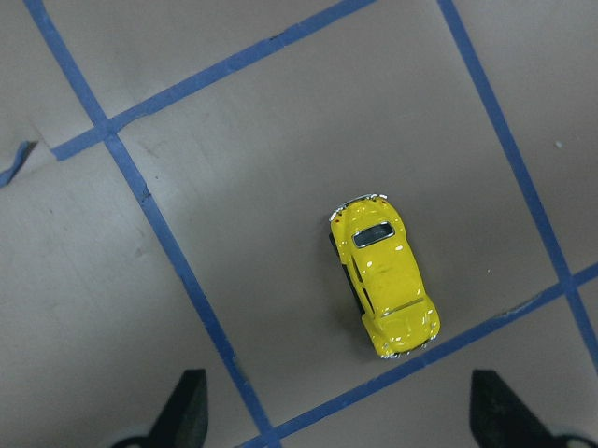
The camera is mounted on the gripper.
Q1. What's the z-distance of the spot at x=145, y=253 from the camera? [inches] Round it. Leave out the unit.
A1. 11

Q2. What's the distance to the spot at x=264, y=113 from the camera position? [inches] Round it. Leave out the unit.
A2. 11

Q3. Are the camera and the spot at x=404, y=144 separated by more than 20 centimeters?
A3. yes

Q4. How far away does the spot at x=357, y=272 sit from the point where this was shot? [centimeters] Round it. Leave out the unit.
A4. 27

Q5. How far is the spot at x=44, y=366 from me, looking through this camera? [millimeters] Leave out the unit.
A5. 289

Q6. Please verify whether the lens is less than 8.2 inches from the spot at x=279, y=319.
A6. no

